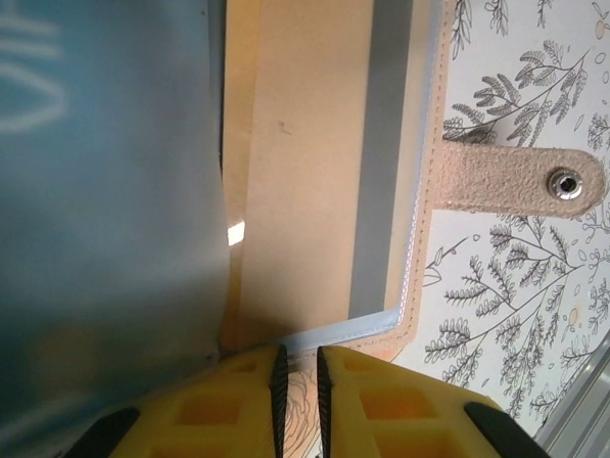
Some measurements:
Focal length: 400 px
In a Ken Burns effect going from the metal rail located at (581, 406) to the blue-grey sleeve located at (87, 197), does the view drift right or left? -> left
The gripper is over the blue-grey sleeve located at (87, 197) and must go to the metal rail located at (581, 406). Which way across the image should it move, right or left? -> right
If a lamp at the camera lit two equally pale objects, which would get less light, the blue-grey sleeve located at (87, 197) or the metal rail located at (581, 406)? -> the metal rail
